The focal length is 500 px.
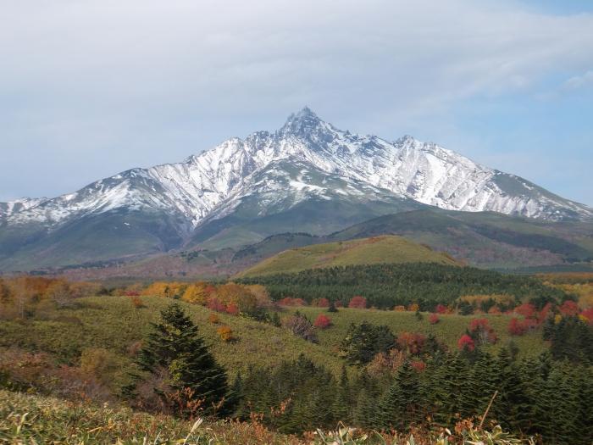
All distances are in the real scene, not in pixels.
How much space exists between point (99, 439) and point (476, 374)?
52.5 metres

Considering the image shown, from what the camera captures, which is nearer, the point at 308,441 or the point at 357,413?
the point at 308,441

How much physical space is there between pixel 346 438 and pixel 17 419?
5.12 metres

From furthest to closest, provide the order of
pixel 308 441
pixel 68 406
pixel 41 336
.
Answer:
pixel 41 336 > pixel 68 406 > pixel 308 441

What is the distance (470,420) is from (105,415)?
23.5 ft

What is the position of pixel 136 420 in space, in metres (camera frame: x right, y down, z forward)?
(-3.06, 3.80, 9.55)

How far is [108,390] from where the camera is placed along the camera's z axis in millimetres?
46562

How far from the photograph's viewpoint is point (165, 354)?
146ft

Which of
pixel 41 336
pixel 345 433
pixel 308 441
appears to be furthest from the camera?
pixel 41 336

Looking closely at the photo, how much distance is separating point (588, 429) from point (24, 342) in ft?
229

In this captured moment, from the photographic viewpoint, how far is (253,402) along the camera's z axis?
65625mm

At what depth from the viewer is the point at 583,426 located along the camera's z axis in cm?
5156

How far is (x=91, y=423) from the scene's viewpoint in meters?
8.91

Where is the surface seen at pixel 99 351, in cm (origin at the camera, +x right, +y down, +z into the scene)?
(-2786, 1821, 7056)

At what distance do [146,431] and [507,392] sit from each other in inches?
2034

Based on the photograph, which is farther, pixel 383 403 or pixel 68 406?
pixel 383 403

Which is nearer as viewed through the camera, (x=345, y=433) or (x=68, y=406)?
(x=345, y=433)

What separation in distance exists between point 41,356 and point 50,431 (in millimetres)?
41925

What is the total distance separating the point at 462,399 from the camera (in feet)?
167

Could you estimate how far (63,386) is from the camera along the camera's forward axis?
115 feet

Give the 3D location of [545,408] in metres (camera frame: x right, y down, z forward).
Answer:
(27.10, 20.25, 54.19)

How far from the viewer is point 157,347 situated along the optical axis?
4466 centimetres

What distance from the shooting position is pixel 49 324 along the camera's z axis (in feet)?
255
